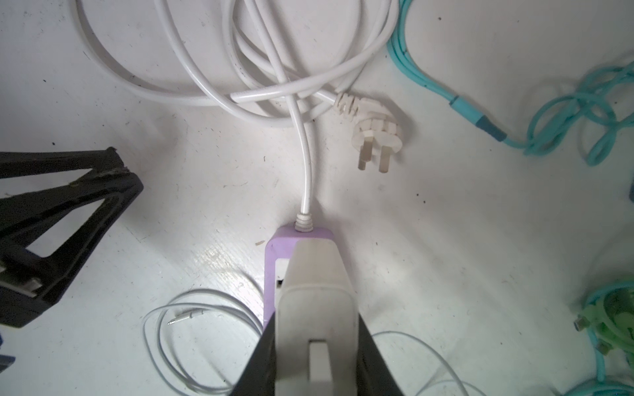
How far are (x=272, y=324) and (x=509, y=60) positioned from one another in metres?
0.230

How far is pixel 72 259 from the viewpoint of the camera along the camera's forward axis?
13.1cm

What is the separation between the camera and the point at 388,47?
0.547 feet

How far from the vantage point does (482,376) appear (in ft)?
0.603

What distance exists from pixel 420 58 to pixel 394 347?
21.7cm

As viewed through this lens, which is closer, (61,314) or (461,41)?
(461,41)

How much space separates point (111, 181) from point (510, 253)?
0.933 feet

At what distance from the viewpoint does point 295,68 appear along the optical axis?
0.171m

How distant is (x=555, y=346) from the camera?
18.0cm

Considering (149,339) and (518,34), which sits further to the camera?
(149,339)

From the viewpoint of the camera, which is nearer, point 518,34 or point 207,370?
point 518,34

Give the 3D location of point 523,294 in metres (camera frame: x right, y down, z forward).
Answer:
(0.167, 0.075, 0.178)

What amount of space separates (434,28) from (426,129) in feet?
0.232

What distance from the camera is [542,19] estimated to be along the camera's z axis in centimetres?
16.5

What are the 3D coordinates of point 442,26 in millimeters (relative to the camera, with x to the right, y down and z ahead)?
(95, -118, 167)

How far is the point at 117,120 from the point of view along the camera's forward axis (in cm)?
17.8

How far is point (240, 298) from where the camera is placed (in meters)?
0.186

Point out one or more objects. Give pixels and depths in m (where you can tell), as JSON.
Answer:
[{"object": "purple power strip", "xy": [274, 253], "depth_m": 0.151}, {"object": "white plug", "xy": [317, 294]}, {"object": "loose three-pin plug", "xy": [377, 134], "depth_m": 0.148}]
